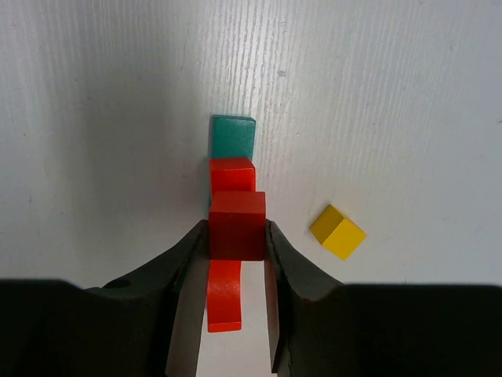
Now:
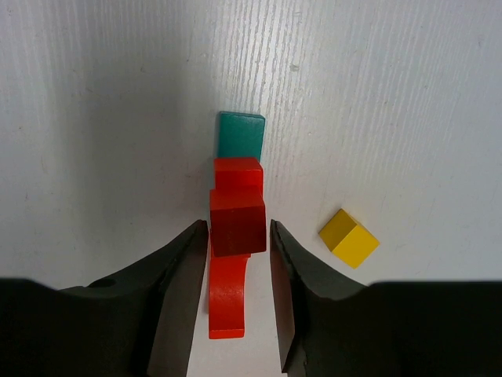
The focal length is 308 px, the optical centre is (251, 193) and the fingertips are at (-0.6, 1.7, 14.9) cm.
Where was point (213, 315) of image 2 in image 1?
[211, 309]
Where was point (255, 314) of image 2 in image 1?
[251, 307]
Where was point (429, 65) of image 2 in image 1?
[406, 68]
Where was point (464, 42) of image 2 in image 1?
[437, 47]
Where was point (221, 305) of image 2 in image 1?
[219, 299]
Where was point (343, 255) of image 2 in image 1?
[333, 247]
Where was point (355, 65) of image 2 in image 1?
[338, 69]
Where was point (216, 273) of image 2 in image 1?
[214, 269]
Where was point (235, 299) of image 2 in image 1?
[232, 294]
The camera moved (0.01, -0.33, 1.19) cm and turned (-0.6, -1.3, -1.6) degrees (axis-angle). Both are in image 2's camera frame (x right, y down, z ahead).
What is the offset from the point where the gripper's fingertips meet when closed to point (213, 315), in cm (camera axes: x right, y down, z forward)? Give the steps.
In image 1: (211, 309)
Lens distortion: small
Corrected for the turn = (211, 309) rotated by (0.6, 1.3, 1.6) degrees = (215, 304)
Parallax in y = 304 - 315 = -11 px
Pixels from centre = 304 - 193 = 111 px
Depth = (focal length * move down - pixels from centre * move ahead) / parallax = (308 * (-0.33) - 111 * 1.19) / (-11) = (-101.64 - 132.09) / (-11) = -233.73 / (-11) = 21.2 cm
Right of the camera = (x - centre x) * depth / focal length = (213 - 251) * 21.2 / 308 = -2.6 cm
Down from the camera = (y - centre y) * depth / focal length = (315 - 193) * 21.2 / 308 = 8.4 cm
Offset = (right, down, depth) - fingertips = (-2.6, 8.4, 21.2) - (-0.6, 1.7, 14.9) = (-2.0, 6.7, 6.3) cm
Between the fingers? no
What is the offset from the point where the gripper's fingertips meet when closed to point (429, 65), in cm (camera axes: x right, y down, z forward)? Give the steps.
In image 1: (406, 68)
Lens distortion: small
Corrected for the turn = (406, 68) rotated by (0.6, 1.3, 1.6) degrees = (419, 67)
Parallax in x = 419 - 429 = -10 px
Pixels from centre = 419 - 251 = 168 px
Depth = (focal length * move right - pixels from centre * move ahead) / parallax = (308 * 0.01 - 168 * 1.19) / (-10) = (3.08 - 199.92) / (-10) = -196.84 / (-10) = 19.7 cm
Right of the camera: about 11.6 cm
Down from the camera: about -8.3 cm
Offset = (right, down, depth) - fingertips = (11.6, -8.3, 19.7) - (-0.6, 1.7, 14.9) = (12.2, -10.0, 4.8) cm
Between the fingers? no
